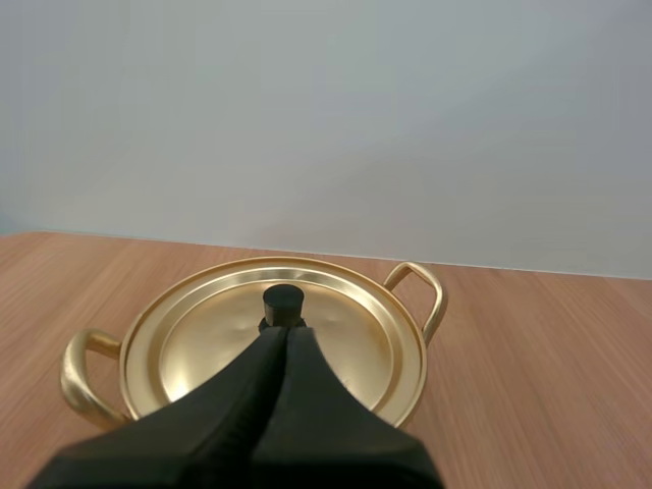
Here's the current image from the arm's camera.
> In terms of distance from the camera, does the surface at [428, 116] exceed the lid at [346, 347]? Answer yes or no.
yes
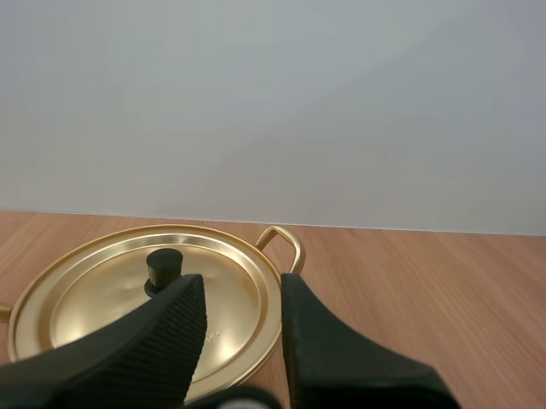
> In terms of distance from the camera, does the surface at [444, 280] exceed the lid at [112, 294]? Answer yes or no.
yes
